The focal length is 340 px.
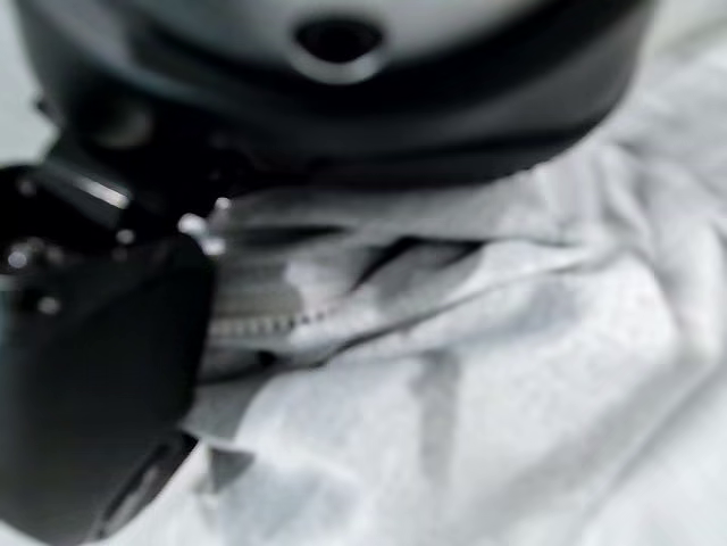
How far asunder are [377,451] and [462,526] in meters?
0.021

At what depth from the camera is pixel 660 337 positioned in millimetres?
71

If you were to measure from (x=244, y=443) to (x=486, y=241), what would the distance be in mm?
71

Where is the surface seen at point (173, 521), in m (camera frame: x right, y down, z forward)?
(-0.047, 0.059, 0.086)

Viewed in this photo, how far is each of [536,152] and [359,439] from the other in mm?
70

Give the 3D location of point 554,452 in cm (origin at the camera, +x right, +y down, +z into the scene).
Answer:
(3.8, 3.3, 6.8)

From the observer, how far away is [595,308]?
75 mm

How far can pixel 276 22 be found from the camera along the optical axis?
1.63 inches

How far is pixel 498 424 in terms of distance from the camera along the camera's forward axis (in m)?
0.073

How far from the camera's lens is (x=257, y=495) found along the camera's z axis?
0.077 meters

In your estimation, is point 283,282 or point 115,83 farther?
point 283,282

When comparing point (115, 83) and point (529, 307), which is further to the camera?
point (529, 307)

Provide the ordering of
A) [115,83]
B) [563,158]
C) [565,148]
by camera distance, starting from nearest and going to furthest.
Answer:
[115,83], [565,148], [563,158]

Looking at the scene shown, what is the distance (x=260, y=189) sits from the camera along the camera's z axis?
0.227ft

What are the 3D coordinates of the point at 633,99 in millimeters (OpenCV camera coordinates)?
(75, -52, 94)

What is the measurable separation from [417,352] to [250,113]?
0.062 m

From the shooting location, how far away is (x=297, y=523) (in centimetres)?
7.3

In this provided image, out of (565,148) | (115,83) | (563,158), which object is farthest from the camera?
(563,158)

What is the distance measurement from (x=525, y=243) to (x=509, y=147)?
25mm

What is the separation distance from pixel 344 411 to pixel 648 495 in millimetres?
61

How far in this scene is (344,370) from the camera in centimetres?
8.3

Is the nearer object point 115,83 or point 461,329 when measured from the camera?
point 115,83

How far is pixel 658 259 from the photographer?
8.1cm
